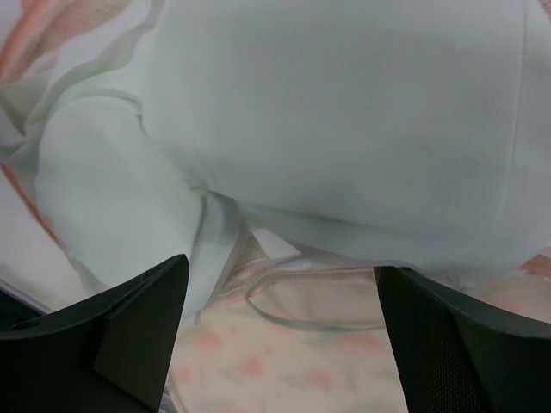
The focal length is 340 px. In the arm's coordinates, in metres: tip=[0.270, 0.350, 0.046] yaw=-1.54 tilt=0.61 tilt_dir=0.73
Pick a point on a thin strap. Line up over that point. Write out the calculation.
Thin strap: at (301, 320)
Going straight down, the gripper lands at: (290, 240)
Offset right in the image ≈ -0.002 m
Offset up in the image ≈ -0.067 m
Image right, in the arm's axes = (cos(yaw), sin(yaw)) = (cos(-1.54), sin(-1.54)) = (0.031, -1.000)
Image up, in the arm's axes = (-sin(yaw), cos(yaw)) = (1.000, 0.031)
Move = offset right × image right + offset up × image up = -0.002 × (0.031, -1.000) + (-0.067) × (1.000, 0.031) = (-0.067, 0.000) m
New position = tip + move = (0.270, 0.350) + (-0.067, 0.000) = (0.203, 0.350) m
Length of the move = √((-0.067)² + 0.000²) = 0.067 m
Lined up to begin with (within 0.02 m)? 0.067 ≥ 0.02, so no
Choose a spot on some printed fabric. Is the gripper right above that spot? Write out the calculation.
Printed fabric: at (284, 361)
Going straight down, the gripper lands at: (290, 240)
Offset right in the image ≈ -0.013 m
Offset up in the image ≈ -0.108 m
Image right, in the arm's axes = (cos(yaw), sin(yaw)) = (cos(-1.54), sin(-1.54)) = (0.031, -1.000)
Image up, in the arm's axes = (-sin(yaw), cos(yaw)) = (1.000, 0.031)
Move = offset right × image right + offset up × image up = -0.013 × (0.031, -1.000) + (-0.108) × (1.000, 0.031) = (-0.108, 0.010) m
New position = tip + move = (0.270, 0.350) + (-0.108, 0.010) = (0.162, 0.360) m
Length of the move = √((-0.108)² + 0.010²) = 0.108 m
Lined up (within 0.02 m)? 0.108 ≥ 0.02, so no
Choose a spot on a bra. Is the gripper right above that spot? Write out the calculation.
Bra: at (344, 129)
Going straight down, the gripper lands at: (290, 240)
Offset right in the image ≈ 0.023 m
Offset up in the image ≈ 0.053 m
Image right, in the arm's axes = (cos(yaw), sin(yaw)) = (cos(-1.54), sin(-1.54)) = (0.031, -1.000)
Image up, in the arm's axes = (-sin(yaw), cos(yaw)) = (1.000, 0.031)
Move = offset right × image right + offset up × image up = 0.023 × (0.031, -1.000) + 0.053 × (1.000, 0.031) = (0.054, -0.021) m
New position = tip + move = (0.270, 0.350) + (0.054, -0.021) = (0.324, 0.329) m
Length of the move = √(0.054² + (-0.021)²) = 0.058 m
Lined up (within 0.02 m)? 0.058 ≥ 0.02, so no
